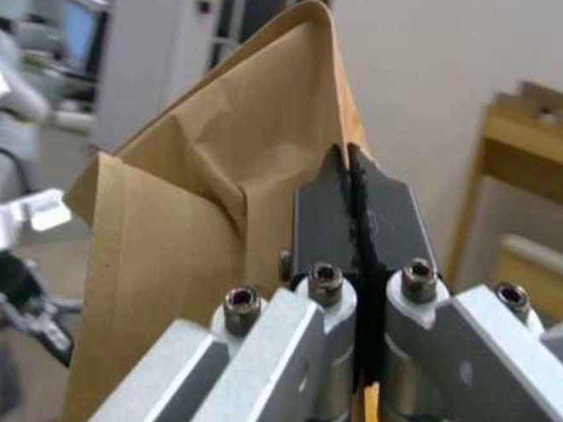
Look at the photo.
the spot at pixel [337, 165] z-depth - 13 cm
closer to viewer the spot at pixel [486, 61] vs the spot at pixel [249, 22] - The spot at pixel [486, 61]
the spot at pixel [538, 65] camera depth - 189 cm
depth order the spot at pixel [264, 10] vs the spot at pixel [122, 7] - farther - The spot at pixel [264, 10]
